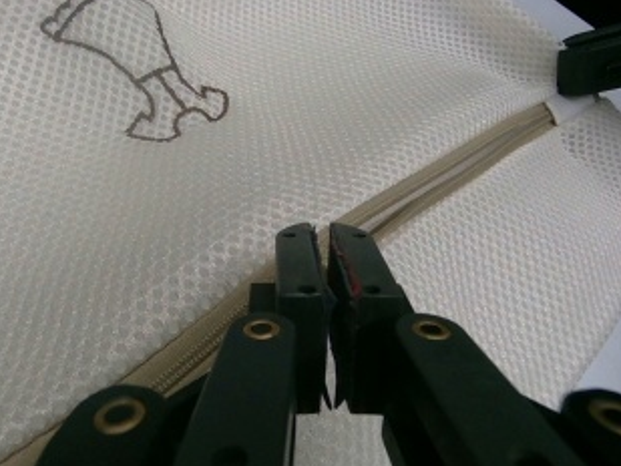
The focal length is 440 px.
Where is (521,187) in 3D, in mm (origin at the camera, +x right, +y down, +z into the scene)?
(93, -20, 201)

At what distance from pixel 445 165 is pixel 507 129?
1.90 inches

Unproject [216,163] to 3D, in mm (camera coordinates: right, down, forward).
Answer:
(-35, -26, 160)

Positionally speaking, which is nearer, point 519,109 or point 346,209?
point 346,209

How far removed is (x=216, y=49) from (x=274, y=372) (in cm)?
17.6

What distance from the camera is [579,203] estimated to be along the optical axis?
0.691ft

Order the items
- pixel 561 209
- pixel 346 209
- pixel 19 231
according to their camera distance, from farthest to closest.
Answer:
pixel 561 209
pixel 346 209
pixel 19 231

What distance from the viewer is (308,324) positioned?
0.259 feet

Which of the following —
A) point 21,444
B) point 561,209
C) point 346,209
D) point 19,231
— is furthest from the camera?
point 561,209

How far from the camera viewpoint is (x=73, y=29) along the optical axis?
166mm

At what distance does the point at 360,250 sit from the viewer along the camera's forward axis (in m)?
0.097

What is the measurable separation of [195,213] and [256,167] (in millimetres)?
37

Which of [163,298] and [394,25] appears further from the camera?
[394,25]

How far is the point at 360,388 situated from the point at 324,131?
0.123 m

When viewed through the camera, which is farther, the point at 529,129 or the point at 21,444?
the point at 529,129

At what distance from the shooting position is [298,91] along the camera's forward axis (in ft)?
0.651

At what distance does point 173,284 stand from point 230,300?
0.048 feet

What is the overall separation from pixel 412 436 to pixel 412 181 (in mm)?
121

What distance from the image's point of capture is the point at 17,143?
134 mm

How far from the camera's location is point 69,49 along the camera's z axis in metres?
0.164

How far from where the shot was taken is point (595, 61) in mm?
212

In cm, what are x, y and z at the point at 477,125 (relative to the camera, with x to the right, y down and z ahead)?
(7.4, -4.8, 20.2)

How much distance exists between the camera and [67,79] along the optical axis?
160 millimetres
